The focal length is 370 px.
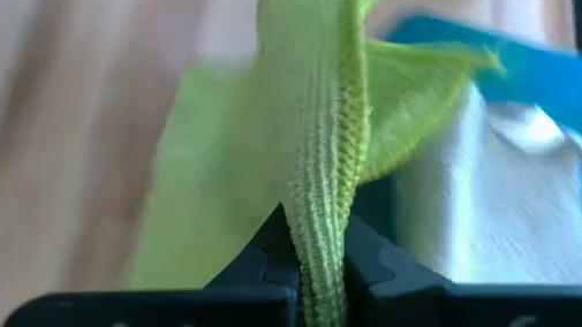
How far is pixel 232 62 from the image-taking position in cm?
22.8

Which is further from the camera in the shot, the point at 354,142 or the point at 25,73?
the point at 25,73

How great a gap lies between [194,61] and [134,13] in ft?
0.14

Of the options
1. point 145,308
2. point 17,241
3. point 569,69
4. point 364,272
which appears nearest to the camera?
point 145,308

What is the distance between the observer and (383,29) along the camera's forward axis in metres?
0.28

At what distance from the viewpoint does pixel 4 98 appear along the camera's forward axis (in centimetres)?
17.8

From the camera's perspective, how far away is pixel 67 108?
0.19 metres

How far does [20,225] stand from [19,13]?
0.368ft

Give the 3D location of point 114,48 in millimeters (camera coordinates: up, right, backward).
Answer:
(65, -100, -202)

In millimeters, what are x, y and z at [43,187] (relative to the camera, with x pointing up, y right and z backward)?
(-12, -124, -178)

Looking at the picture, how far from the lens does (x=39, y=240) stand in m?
0.17

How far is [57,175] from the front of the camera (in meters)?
0.18

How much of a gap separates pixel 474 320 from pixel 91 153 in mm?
197

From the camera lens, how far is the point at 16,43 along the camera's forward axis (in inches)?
7.24

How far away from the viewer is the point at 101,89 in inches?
7.74

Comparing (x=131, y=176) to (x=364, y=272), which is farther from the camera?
(x=131, y=176)

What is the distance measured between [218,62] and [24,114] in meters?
0.11
